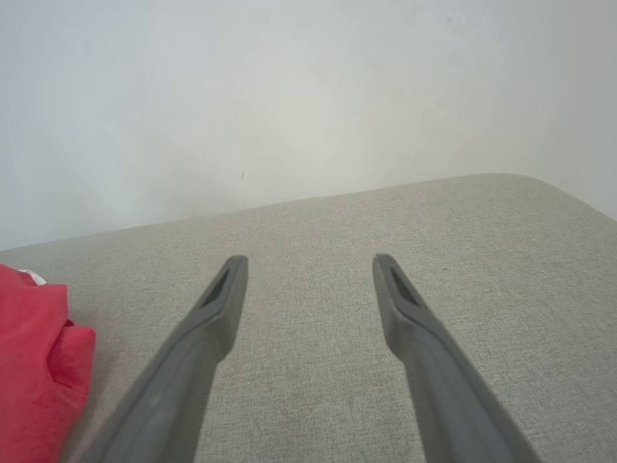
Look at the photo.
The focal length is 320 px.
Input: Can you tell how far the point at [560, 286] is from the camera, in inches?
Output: 9.1
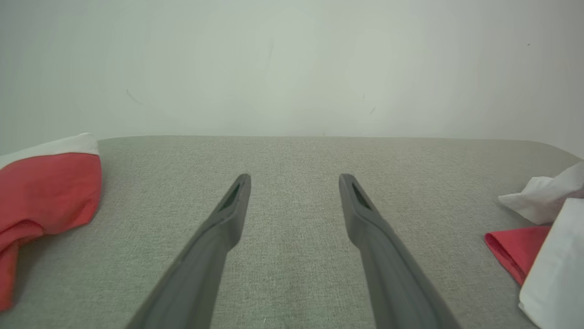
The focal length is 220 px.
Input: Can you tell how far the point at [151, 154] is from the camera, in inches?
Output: 12.4
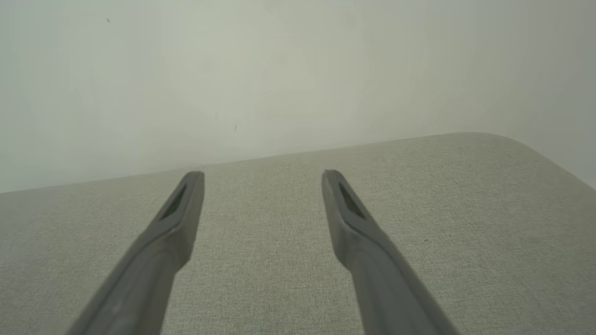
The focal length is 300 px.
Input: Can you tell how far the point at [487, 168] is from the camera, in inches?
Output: 15.0
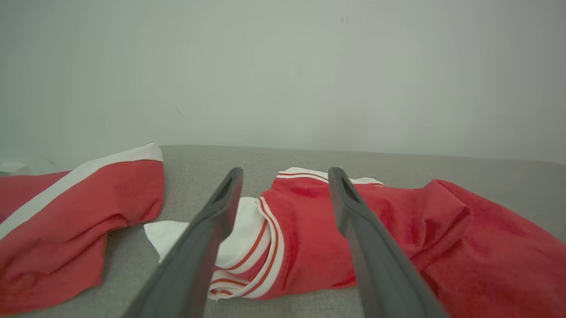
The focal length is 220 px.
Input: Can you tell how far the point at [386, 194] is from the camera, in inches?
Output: 8.5
